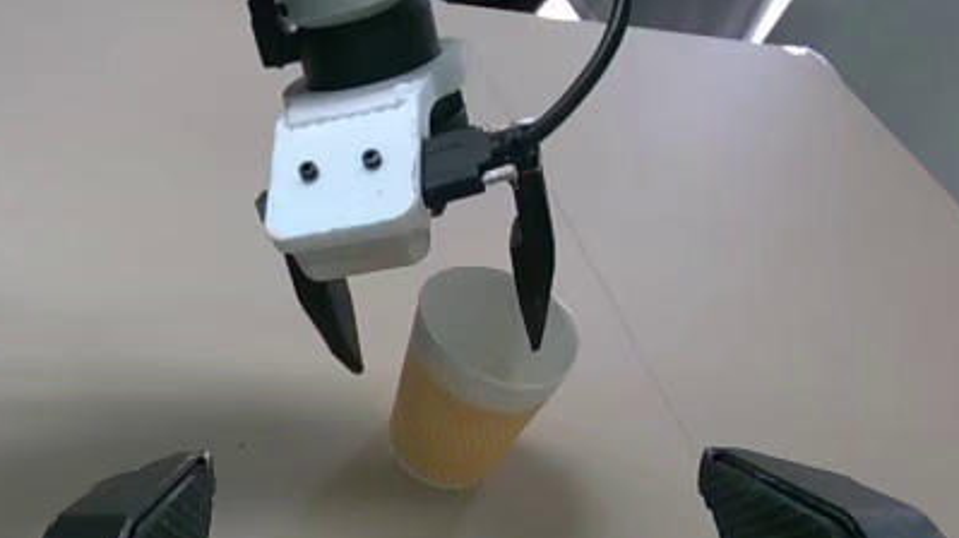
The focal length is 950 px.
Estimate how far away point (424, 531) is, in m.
0.426
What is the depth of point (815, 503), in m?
0.082
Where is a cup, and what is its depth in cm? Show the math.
Location: (474, 383)
Edges: (406, 364), (548, 397)
Size in pixels = sqrt((548 - 406)^2 + (397 - 364)^2) = 146 px
True size ≈ 6.1 cm
Distance from the camera = focal length * true size / size in pixels = 950 * 6.1 / 146 = 39.7 cm
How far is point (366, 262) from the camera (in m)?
0.292
